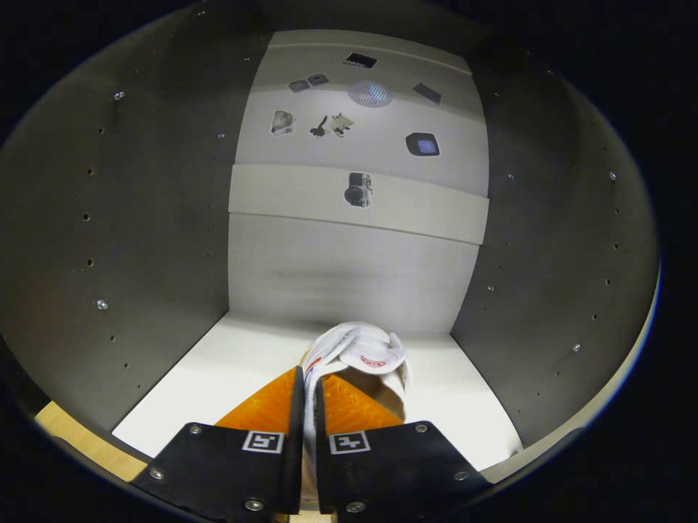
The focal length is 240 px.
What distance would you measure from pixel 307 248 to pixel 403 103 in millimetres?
273

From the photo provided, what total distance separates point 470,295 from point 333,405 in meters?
0.279

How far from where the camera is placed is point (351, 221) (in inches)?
11.36

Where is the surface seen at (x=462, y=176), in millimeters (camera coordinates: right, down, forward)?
(157, -131, 280)

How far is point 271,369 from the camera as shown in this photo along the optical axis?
20.7cm

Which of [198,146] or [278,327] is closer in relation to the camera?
[198,146]

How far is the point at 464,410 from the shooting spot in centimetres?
17.1

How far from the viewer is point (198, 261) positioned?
0.217 meters

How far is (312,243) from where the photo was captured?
29.3 centimetres

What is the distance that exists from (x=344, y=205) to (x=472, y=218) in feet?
0.576

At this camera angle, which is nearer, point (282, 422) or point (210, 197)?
point (282, 422)

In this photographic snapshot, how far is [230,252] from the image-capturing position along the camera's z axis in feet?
0.948

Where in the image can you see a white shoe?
(363, 351)

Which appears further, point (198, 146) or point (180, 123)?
point (198, 146)

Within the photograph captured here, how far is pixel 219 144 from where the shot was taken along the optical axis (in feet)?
0.693

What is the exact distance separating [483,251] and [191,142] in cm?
36.9

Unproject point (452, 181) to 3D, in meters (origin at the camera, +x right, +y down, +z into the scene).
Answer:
(0.141, -0.122, 0.281)

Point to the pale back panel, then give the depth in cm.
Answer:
[343, 269], 30.2 cm

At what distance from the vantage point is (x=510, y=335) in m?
0.201
